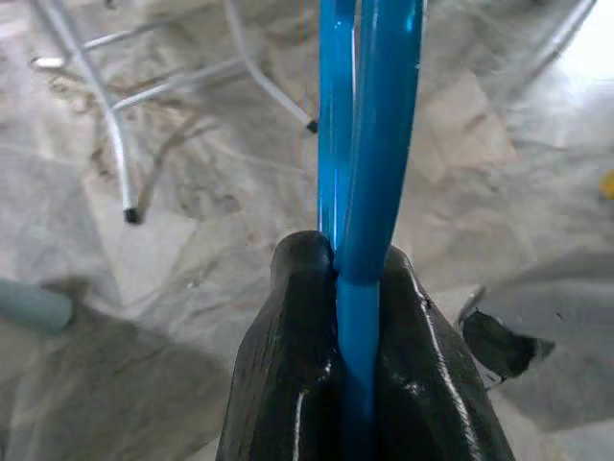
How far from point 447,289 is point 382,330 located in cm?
84.2

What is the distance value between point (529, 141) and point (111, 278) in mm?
1097

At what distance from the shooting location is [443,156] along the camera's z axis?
101.8 centimetres

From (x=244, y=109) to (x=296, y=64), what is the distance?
8.70 inches

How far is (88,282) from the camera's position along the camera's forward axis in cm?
81.9

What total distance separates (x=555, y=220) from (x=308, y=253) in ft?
3.508

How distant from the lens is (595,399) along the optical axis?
76.8 cm

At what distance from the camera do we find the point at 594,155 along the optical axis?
1069 millimetres

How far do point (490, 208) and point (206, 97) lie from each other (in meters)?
0.776

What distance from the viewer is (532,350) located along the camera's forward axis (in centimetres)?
38.9

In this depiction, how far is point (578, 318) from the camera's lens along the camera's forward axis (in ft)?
1.043

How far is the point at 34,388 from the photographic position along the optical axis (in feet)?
2.556

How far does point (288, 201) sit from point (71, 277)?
489 millimetres

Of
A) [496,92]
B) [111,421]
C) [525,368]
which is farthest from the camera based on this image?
[496,92]

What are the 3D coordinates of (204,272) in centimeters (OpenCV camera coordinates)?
(-22.6, 9.3, 83.6)

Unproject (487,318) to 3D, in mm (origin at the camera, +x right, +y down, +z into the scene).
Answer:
(184, 94, 410)

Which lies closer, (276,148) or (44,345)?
(44,345)

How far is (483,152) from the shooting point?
1.038 meters

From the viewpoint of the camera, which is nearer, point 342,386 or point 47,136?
point 342,386

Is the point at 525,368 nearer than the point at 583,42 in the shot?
Yes

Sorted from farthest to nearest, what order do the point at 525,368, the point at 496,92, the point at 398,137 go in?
the point at 496,92 → the point at 525,368 → the point at 398,137

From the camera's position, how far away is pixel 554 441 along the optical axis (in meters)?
0.723

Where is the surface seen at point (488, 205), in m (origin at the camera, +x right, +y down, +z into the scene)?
(0.435, -0.057, 0.961)
